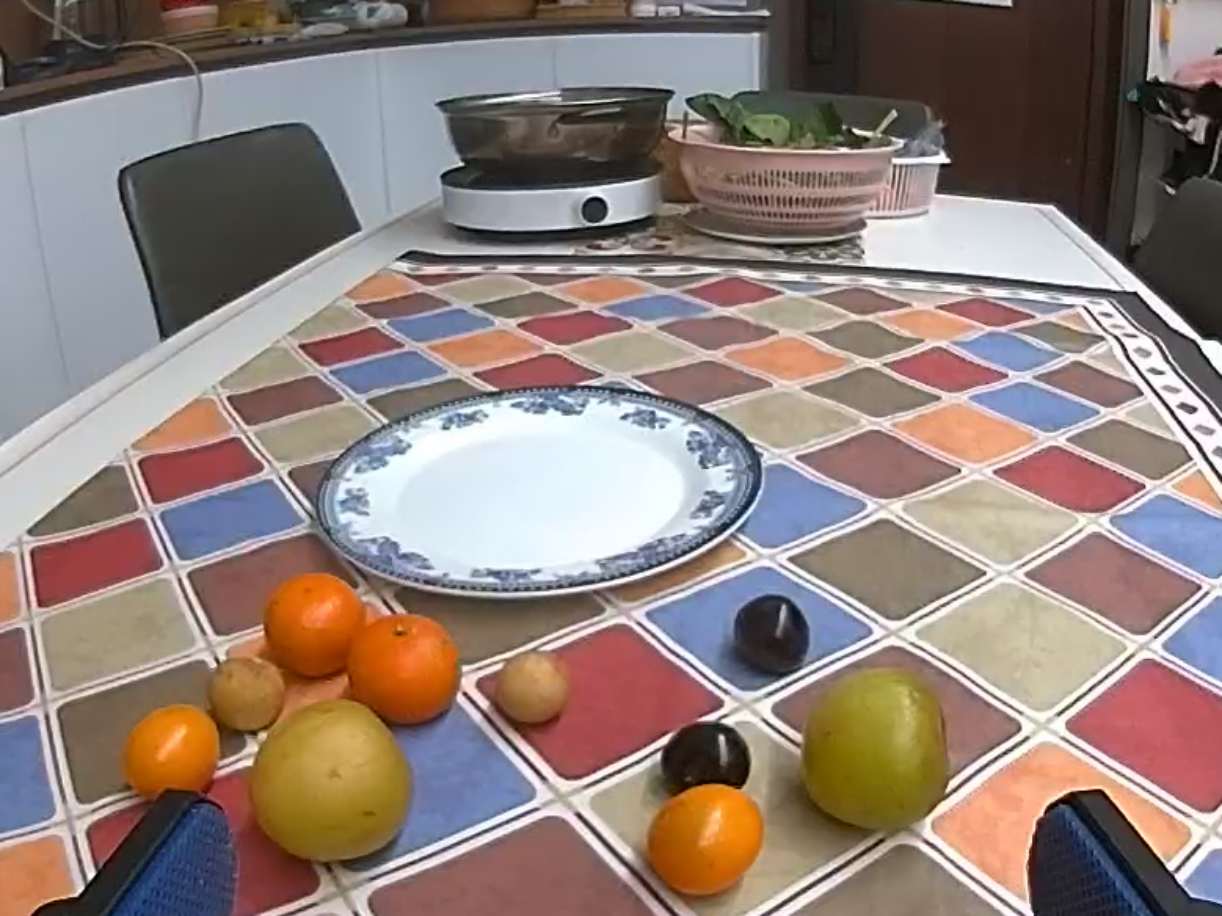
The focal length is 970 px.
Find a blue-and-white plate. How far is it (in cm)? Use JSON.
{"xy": [579, 487], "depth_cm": 48.6}
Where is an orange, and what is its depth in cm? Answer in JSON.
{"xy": [709, 835], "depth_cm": 25.5}
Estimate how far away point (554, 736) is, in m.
0.327
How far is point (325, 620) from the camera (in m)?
0.344
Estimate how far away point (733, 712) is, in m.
0.335
